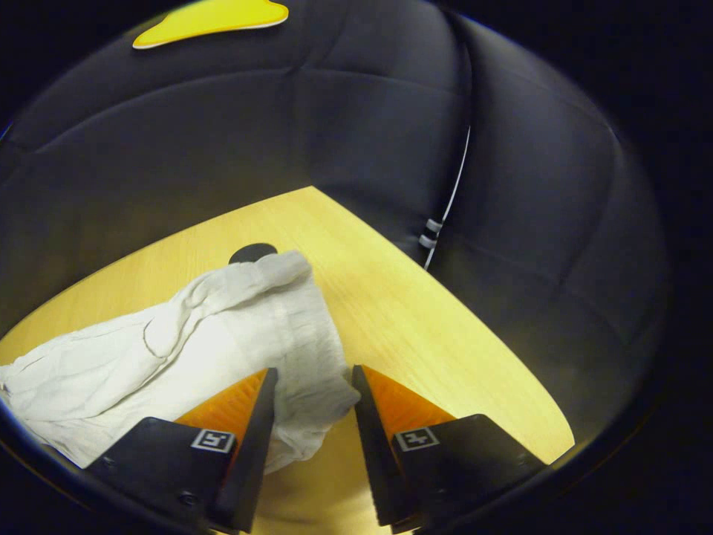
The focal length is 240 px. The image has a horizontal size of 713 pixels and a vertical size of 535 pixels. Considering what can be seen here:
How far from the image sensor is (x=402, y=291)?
0.197 m

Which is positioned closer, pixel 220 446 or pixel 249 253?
pixel 220 446

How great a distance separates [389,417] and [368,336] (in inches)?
3.28

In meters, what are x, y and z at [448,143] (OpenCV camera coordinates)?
(0.158, -0.219, 0.313)

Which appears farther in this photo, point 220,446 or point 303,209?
point 303,209

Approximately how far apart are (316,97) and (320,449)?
376 millimetres

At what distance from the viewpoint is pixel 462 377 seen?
5.54 inches

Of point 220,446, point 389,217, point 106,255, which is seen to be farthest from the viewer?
point 389,217

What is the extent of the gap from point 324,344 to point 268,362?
40mm

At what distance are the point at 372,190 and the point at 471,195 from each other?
163mm

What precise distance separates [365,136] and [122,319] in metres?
0.392

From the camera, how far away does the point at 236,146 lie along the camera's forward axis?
220 millimetres

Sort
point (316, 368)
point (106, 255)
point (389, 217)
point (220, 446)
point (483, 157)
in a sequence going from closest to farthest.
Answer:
point (220, 446)
point (316, 368)
point (106, 255)
point (483, 157)
point (389, 217)

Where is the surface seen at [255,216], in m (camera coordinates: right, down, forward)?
(-0.128, -0.076, 0.280)

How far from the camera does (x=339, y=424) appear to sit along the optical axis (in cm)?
11.4

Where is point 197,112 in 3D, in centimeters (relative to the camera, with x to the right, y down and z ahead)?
(-15.1, -18.7, 15.3)

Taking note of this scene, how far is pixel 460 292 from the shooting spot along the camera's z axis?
16.19 inches

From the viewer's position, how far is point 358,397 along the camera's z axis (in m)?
0.112

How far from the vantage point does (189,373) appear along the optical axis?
0.121 metres

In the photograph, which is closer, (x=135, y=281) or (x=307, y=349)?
(x=307, y=349)

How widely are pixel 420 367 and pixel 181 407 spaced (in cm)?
16.6

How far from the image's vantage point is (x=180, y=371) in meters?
0.120

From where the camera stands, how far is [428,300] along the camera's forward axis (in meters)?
0.191
